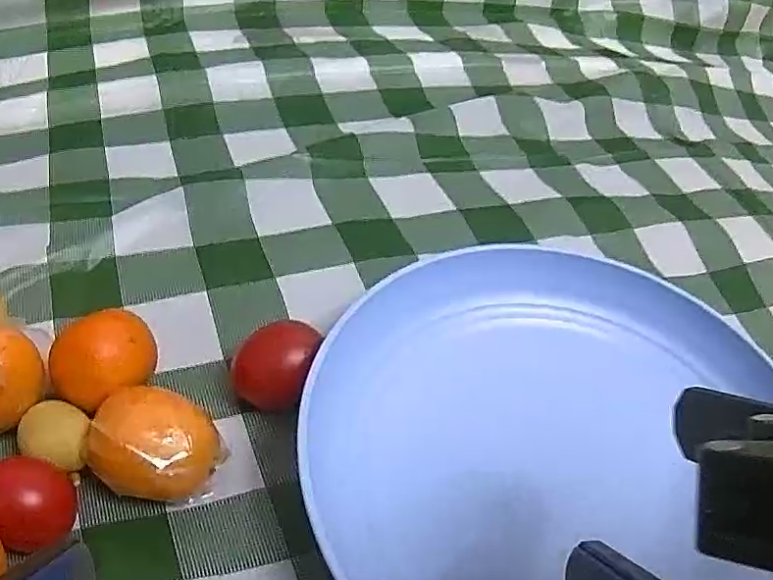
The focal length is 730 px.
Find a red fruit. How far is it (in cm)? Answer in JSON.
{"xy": [269, 368], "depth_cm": 24.0}
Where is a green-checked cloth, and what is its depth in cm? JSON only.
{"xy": [204, 27], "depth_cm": 42.0}
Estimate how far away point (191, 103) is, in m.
0.364
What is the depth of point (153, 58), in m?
0.388
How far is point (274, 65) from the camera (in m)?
0.388
